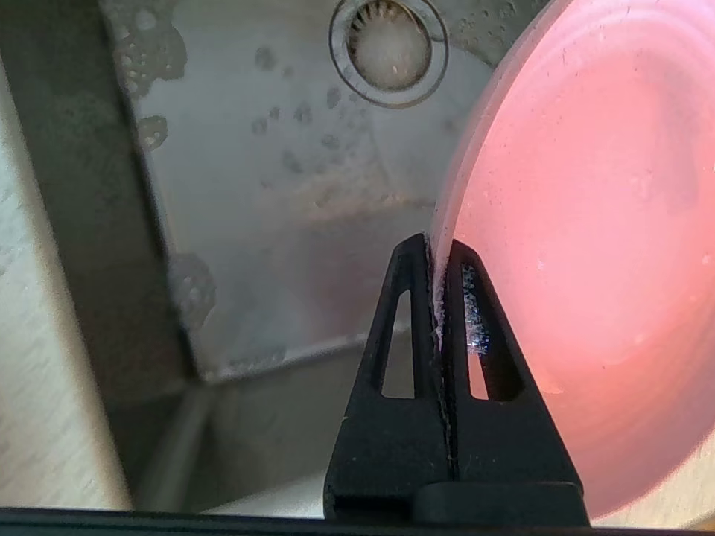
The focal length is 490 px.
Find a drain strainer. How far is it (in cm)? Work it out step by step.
Location: (389, 34)
Endpoints: (331, 53), (447, 53)
Size in the image = 447 − 331 = 116 px
Actual size ≈ 11.6 cm
Depth = focal length × actual size / size in the image = 490 × 11.6 / 116 = 49.0 cm
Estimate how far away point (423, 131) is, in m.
0.474
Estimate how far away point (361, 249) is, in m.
0.458
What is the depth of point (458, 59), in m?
0.483
